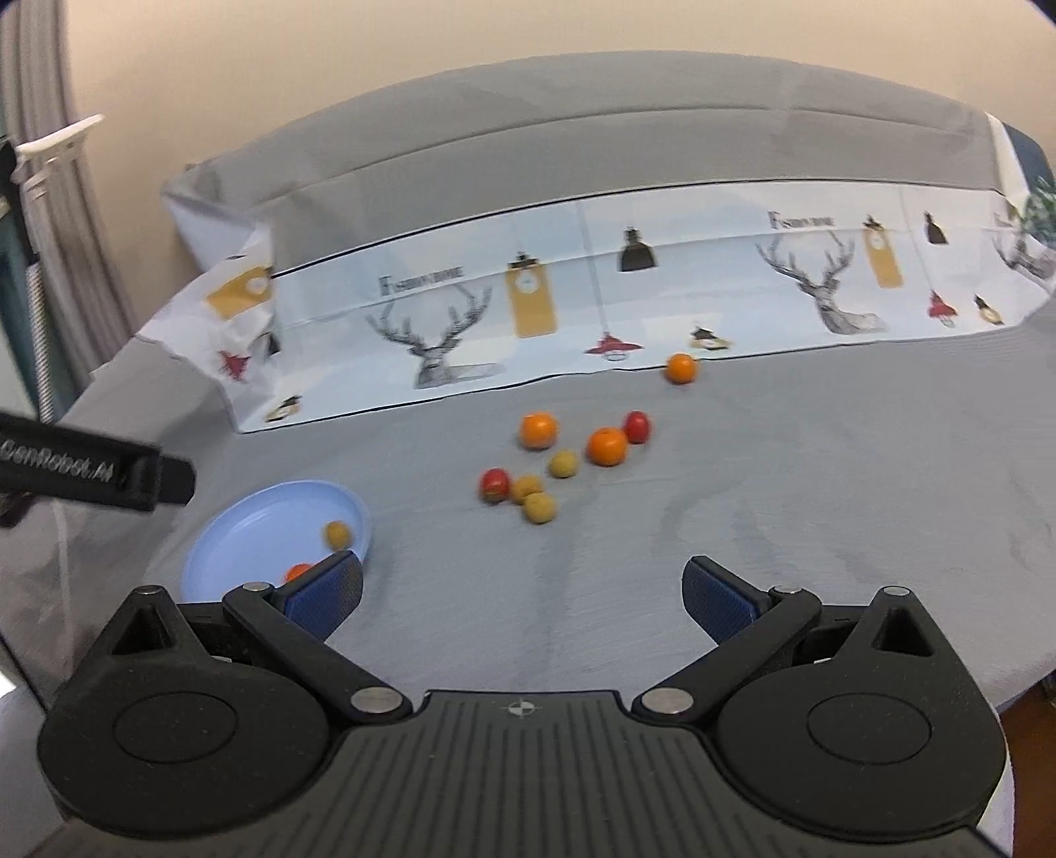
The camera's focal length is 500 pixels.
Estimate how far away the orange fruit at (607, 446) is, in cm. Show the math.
True span: about 3.8 cm
Edge pixels: (587, 446), (627, 446)
Apparent span = 627 - 587 = 40 px
Distance = focal length * true span / apparent span = 500 * 3.8 / 40 = 47.5 cm
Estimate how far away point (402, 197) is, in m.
0.65
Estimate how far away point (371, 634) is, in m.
0.34
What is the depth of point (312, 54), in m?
0.62
